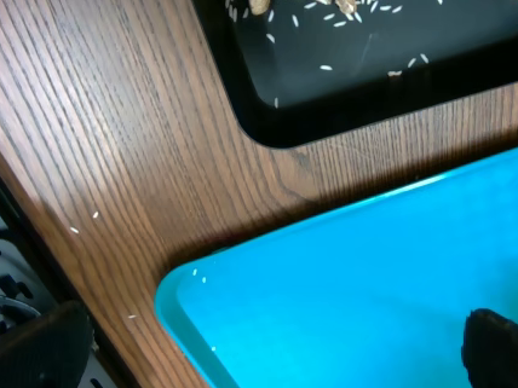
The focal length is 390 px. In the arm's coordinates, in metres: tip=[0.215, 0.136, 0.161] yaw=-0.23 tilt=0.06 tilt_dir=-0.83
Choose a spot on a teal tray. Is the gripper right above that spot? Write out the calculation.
Teal tray: at (316, 314)
Going straight down, the gripper lands at: (265, 115)
Offset right in the image ≈ 0.042 m
Offset up in the image ≈ -0.177 m
Image right, in the arm's axes = (cos(yaw), sin(yaw)) = (cos(-0.23), sin(-0.23)) = (0.974, -0.228)
Image up, in the arm's axes = (-sin(yaw), cos(yaw)) = (0.228, 0.974)
Move = offset right × image right + offset up × image up = 0.042 × (0.974, -0.228) + (-0.177) × (0.228, 0.974) = (0.001, -0.182) m
Goal = tip + move = (0.215, 0.136) + (0.001, -0.182) = (0.216, -0.046) m
Distance to move = √(0.001² + (-0.182)²) = 0.182 m
Lined up (within 0.02 m)? 0.182 ≥ 0.02, so no
